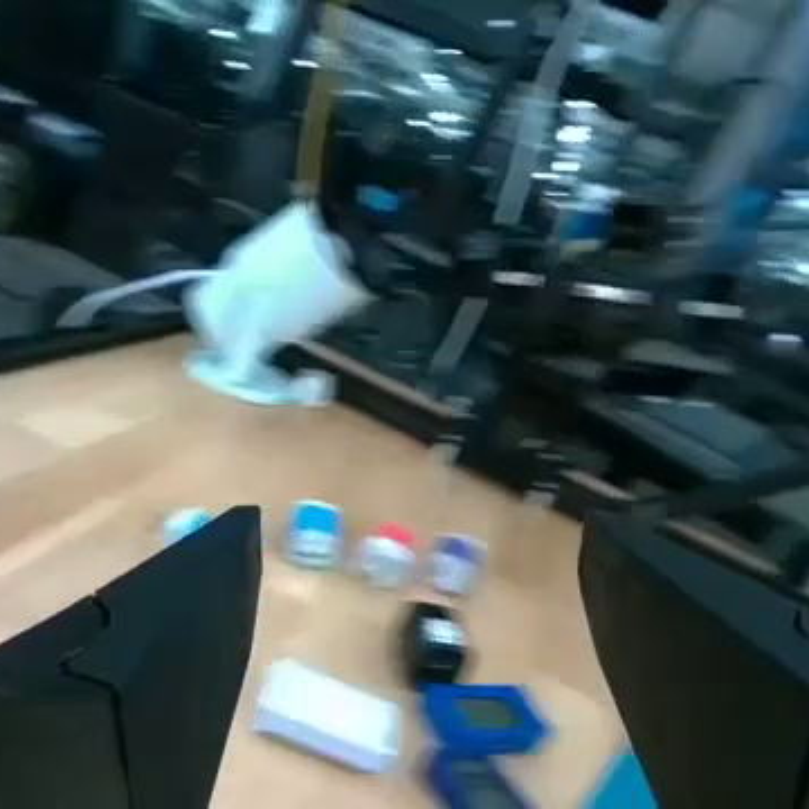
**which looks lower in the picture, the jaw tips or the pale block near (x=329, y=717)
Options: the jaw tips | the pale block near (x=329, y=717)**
the pale block near (x=329, y=717)

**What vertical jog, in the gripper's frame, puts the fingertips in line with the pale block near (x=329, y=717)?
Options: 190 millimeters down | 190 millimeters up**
190 millimeters down

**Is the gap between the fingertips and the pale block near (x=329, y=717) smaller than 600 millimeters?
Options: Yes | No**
Yes

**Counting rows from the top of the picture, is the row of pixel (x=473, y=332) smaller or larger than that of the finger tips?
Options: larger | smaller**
smaller

